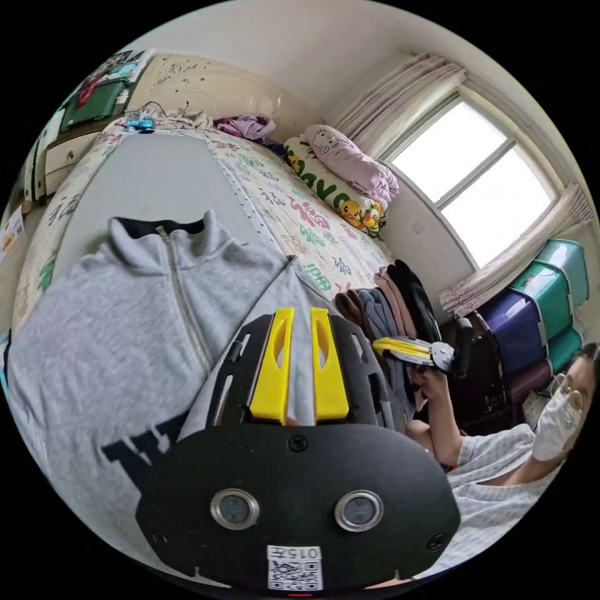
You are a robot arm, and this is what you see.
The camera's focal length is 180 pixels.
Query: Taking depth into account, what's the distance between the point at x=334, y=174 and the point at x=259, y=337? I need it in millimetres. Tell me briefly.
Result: A string stretched from the point at x=334, y=174 to the point at x=259, y=337 would measure 1324 millimetres.
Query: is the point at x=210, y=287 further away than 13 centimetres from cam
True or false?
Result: true
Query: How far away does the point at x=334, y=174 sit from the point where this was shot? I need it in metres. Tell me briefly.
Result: The estimated depth of the point at x=334, y=174 from the camera is 1.007 metres.
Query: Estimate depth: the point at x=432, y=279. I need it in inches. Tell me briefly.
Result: Measured from the camera, the point at x=432, y=279 is 51.6 inches away.
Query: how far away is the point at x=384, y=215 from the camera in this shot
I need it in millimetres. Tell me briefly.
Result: The point at x=384, y=215 has a depth from the camera of 1336 millimetres.
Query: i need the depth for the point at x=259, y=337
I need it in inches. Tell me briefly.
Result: Along the camera's viewing axis, the point at x=259, y=337 is 3.7 inches out.
